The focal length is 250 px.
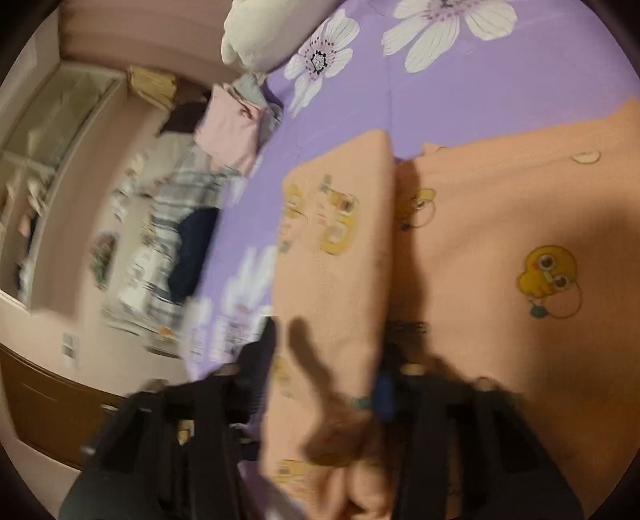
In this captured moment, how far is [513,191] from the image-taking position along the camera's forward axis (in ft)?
0.27

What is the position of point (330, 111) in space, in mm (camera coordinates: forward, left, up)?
(289, -13, 203)

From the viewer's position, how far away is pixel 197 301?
29.34 inches

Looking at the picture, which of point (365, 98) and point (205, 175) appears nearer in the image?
point (365, 98)

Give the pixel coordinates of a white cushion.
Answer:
(260, 28)

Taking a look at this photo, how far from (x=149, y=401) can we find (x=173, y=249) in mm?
943

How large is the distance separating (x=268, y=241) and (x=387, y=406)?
290mm

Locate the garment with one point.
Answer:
[336,260]

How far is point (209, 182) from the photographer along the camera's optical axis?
95.2cm

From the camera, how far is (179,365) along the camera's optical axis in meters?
1.23

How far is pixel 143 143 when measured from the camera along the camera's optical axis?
1182 mm

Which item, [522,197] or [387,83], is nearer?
[522,197]

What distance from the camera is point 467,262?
0.319ft

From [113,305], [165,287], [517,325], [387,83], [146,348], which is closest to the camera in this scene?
[517,325]

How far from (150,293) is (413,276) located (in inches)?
39.34

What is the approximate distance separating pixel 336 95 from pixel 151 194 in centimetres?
125.2

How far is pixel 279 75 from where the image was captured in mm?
463

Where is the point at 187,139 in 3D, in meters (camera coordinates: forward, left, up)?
(1.127, 0.762, 0.698)

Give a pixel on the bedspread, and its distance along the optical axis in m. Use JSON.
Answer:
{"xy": [440, 80], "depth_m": 0.138}

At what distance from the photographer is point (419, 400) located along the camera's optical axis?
0.06 meters
